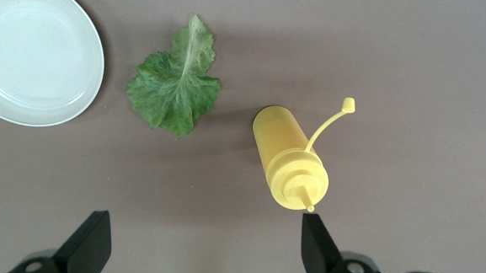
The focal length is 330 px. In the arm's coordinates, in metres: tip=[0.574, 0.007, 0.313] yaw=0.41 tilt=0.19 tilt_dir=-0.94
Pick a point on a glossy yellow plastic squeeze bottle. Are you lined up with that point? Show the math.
Glossy yellow plastic squeeze bottle: at (295, 173)
Where the gripper would land: (211, 81)
Offset right in the image ≈ 0.083 m
Offset up in the image ≈ -0.061 m
Image right, in the arm's axes = (cos(yaw), sin(yaw)) = (cos(0.41), sin(0.41)) = (0.917, 0.399)
Image up, in the arm's axes = (-sin(yaw), cos(yaw)) = (-0.399, 0.917)
Move = offset right · image right + offset up · image up = 0.083 · (0.917, 0.399) + (-0.061) · (-0.399, 0.917) = (0.100, -0.023) m
Target = tip + move = (0.574, 0.007) + (0.100, -0.023) = (0.674, -0.016) m
Distance to move = √(0.100² + (-0.023)²) = 0.103 m
Lined up (within 0.02 m)? 0.103 ≥ 0.02, so no
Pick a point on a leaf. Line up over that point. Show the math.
Leaf: at (172, 92)
Where the gripper would land: (211, 81)
Offset right in the image ≈ -0.055 m
Offset up in the image ≈ -0.014 m
Image right, in the arm's axes = (cos(yaw), sin(yaw)) = (cos(0.41), sin(0.41)) = (0.917, 0.399)
Image up, in the arm's axes = (-sin(yaw), cos(yaw)) = (-0.399, 0.917)
Move = offset right · image right + offset up · image up = -0.055 · (0.917, 0.399) + (-0.014) · (-0.399, 0.917) = (-0.045, -0.035) m
Target = tip + move = (0.574, 0.007) + (-0.045, -0.035) = (0.529, -0.028) m
Distance to move = √((-0.045)² + (-0.035)²) = 0.057 m
Lined up already (within 0.02 m)? 0.057 ≥ 0.02, so no
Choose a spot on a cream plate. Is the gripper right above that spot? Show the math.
Cream plate: at (31, 54)
Where the gripper would land: (211, 81)
Offset right in the image ≈ -0.243 m
Offset up in the image ≈ 0.041 m
Image right, in the arm's axes = (cos(yaw), sin(yaw)) = (cos(0.41), sin(0.41)) = (0.917, 0.399)
Image up, in the arm's axes = (-sin(yaw), cos(yaw)) = (-0.399, 0.917)
Move = offset right · image right + offset up · image up = -0.243 · (0.917, 0.399) + 0.041 · (-0.399, 0.917) = (-0.239, -0.059) m
Target = tip + move = (0.574, 0.007) + (-0.239, -0.059) = (0.335, -0.052) m
Distance to move = √((-0.239)² + (-0.059)²) = 0.246 m
Lined up (within 0.02 m)? 0.246 ≥ 0.02, so no
